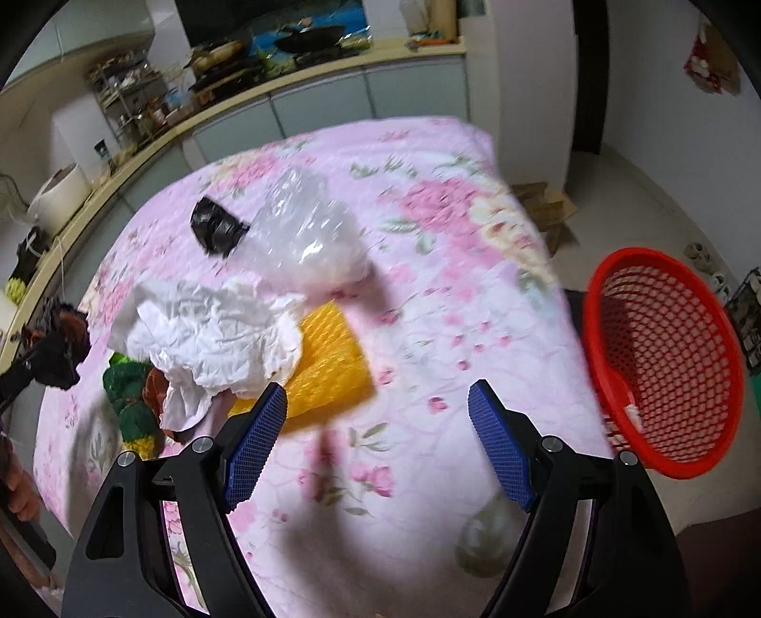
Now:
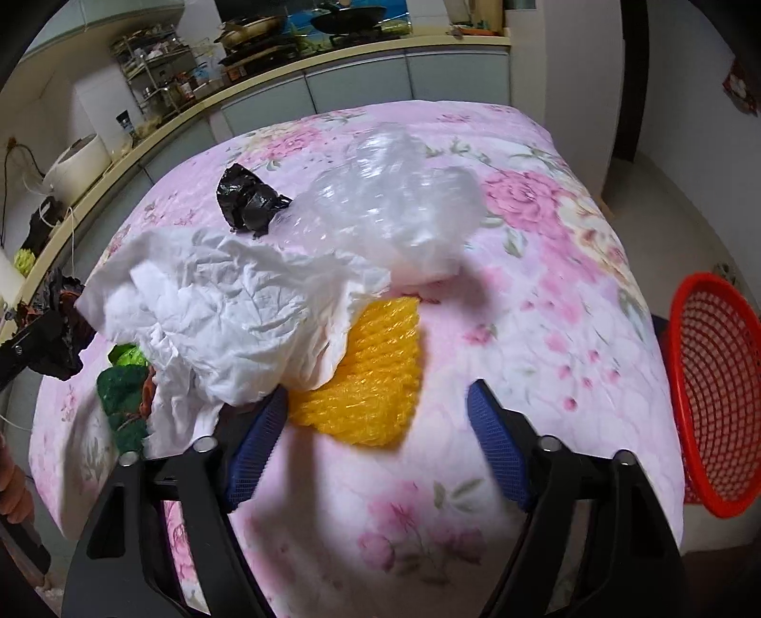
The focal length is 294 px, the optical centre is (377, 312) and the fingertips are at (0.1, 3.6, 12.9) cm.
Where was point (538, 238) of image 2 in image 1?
[445, 236]
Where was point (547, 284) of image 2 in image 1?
[448, 273]
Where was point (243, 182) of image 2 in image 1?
[211, 213]
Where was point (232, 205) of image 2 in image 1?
[203, 232]
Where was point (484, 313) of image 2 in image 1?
[392, 300]
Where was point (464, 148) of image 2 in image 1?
[396, 164]
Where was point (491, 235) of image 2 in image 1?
[405, 238]
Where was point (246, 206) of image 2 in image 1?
[214, 233]
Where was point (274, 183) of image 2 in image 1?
[238, 210]
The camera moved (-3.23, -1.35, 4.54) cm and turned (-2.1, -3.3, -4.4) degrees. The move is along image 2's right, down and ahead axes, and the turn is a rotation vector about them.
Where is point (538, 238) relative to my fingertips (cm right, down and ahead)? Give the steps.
Match in image 1: (445, 236)
Lens distortion: too large to triangulate
Depth by eye ≈ 15.8 cm
Right of the camera ≈ 9.9 cm
Down from the camera ≈ -4.6 cm
Offset = (right, down, depth) - fingertips = (9.9, -4.6, 15.8) - (0.1, 3.6, 12.9) = (9.8, -8.2, 2.9) cm
Would closing now pinch that exact spot? no
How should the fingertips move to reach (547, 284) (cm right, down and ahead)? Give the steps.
Match in image 1: (448, 273)
Lens distortion: too large to triangulate
Depth by eye ≈ 13.9 cm
Right of the camera ≈ 9.2 cm
Down from the camera ≈ -1.5 cm
Offset = (right, down, depth) - fingertips = (9.2, -1.5, 13.9) - (0.1, 3.6, 12.9) = (9.1, -5.1, 1.0) cm
Would closing now pinch that exact spot? no
